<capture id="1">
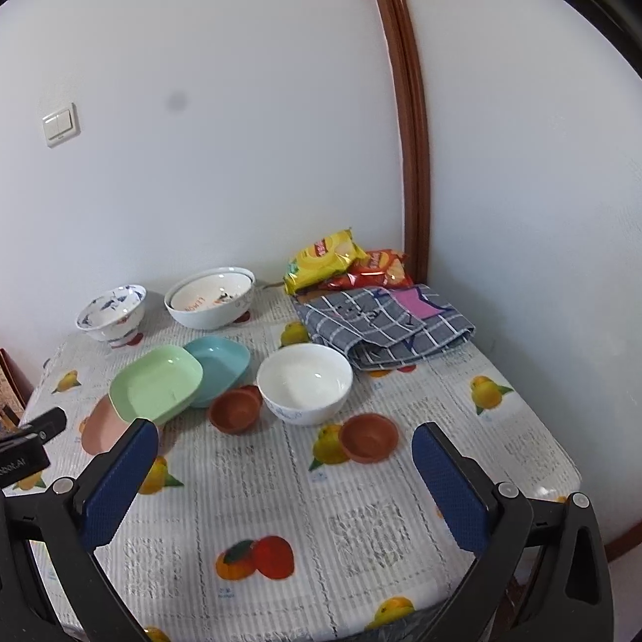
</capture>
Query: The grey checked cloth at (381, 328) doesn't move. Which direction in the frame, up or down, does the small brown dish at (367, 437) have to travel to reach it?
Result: Up.
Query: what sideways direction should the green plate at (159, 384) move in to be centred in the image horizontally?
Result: Right.
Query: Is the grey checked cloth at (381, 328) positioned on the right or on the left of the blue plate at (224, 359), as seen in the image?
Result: Right.
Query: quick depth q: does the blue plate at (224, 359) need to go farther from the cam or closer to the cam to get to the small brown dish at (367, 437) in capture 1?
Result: Closer.
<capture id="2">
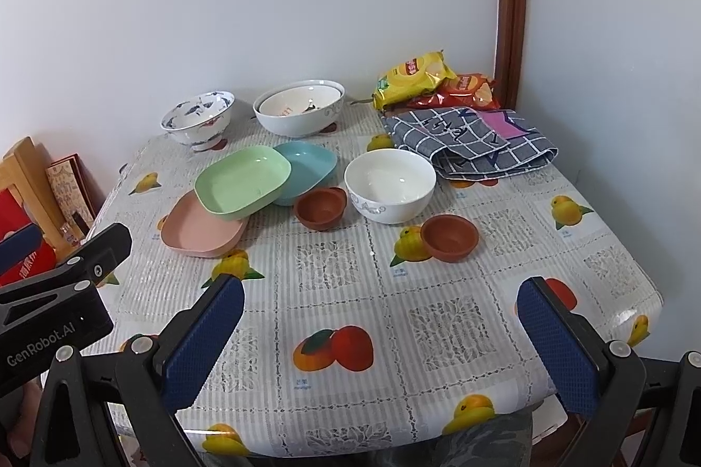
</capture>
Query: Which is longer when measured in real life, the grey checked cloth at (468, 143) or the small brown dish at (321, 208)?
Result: The grey checked cloth.
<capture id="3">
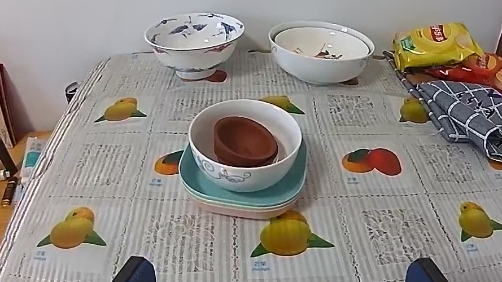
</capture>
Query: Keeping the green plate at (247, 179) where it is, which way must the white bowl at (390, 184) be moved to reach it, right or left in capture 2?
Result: Left.
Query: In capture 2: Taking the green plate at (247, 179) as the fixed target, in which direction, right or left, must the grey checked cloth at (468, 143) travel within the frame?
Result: Left.
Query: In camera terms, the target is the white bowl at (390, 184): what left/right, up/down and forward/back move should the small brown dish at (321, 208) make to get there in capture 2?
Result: Right 9.9 centimeters, then up 3.3 centimeters, then forward 2.4 centimeters.
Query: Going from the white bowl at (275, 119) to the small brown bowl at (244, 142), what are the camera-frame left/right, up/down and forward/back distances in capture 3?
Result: Left 3.4 centimeters, then down 2.9 centimeters, then back 2.7 centimeters.
